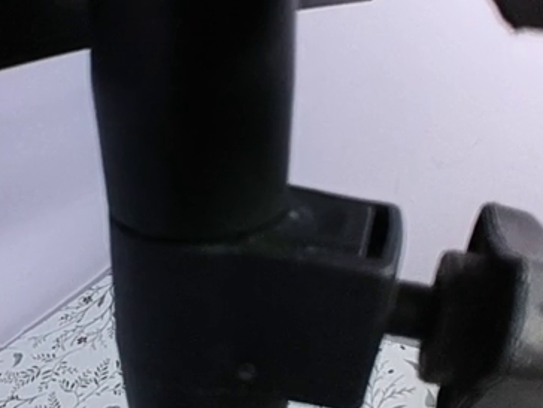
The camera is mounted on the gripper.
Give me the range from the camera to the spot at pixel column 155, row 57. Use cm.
3.7cm.
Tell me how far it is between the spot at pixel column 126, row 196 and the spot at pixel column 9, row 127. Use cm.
63.0cm.
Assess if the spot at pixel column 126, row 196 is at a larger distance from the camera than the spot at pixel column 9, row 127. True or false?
False.
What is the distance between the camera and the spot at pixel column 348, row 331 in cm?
4.5cm.
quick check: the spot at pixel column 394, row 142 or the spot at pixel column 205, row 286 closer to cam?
The spot at pixel column 205, row 286.
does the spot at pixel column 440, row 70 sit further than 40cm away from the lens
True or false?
True.
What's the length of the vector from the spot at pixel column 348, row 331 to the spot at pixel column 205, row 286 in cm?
1.4cm.
